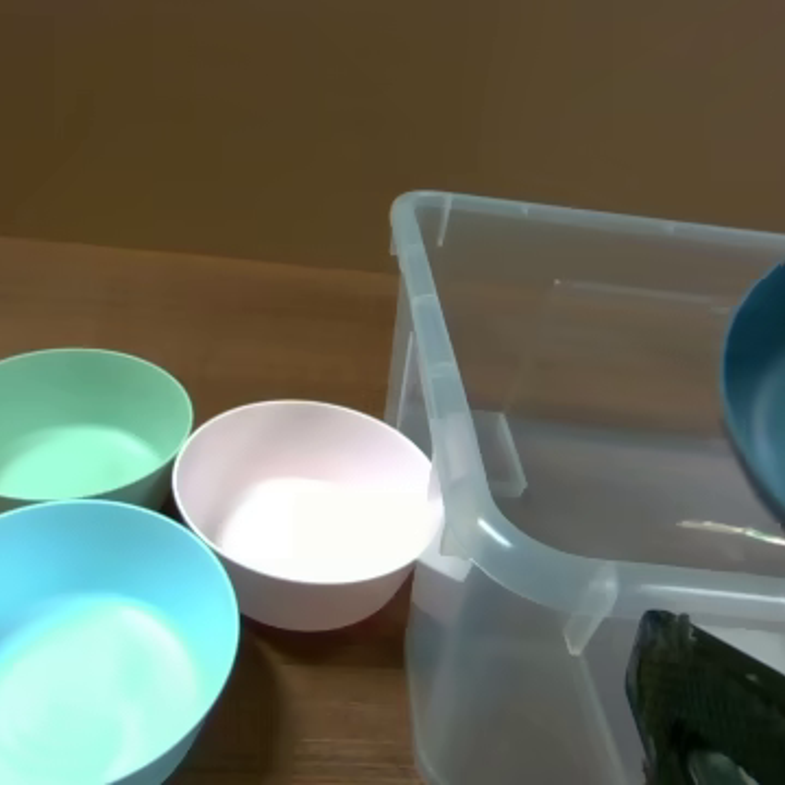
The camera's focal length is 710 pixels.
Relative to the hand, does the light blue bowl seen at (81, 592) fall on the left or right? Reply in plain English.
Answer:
Left.
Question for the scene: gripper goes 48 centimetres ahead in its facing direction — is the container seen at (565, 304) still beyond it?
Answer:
no
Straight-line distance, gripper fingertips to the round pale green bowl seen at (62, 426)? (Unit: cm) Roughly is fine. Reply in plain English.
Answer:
Something like 33 centimetres.
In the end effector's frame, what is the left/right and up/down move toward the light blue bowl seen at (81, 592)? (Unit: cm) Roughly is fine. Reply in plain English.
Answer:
You'd move 9 centimetres left and 13 centimetres down.
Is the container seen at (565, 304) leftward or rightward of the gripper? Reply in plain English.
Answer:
Right for the container seen at (565, 304).
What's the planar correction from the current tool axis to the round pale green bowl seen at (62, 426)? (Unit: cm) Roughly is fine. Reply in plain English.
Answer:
Shift 13 centimetres left and 12 centimetres down.
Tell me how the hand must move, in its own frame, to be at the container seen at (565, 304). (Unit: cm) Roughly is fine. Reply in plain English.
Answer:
The gripper should go 15 centimetres right, 6 centimetres down and 30 centimetres forward.
